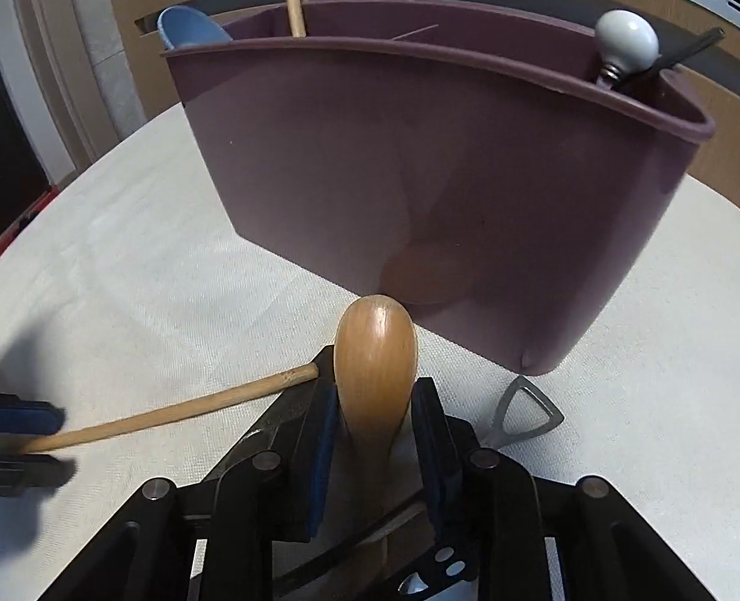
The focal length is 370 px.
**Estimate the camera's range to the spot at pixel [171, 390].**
13.2 cm.

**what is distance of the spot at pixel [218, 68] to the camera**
9.8 cm.

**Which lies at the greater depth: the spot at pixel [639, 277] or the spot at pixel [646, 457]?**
The spot at pixel [639, 277].

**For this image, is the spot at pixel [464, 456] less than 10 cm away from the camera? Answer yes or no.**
Yes.

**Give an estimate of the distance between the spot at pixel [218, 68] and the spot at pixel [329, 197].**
6.1 cm.

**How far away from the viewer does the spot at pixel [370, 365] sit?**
11.2 cm.

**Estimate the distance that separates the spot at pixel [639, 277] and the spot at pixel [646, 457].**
9.1 cm.

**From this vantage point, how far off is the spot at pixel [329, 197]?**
11.8 cm.

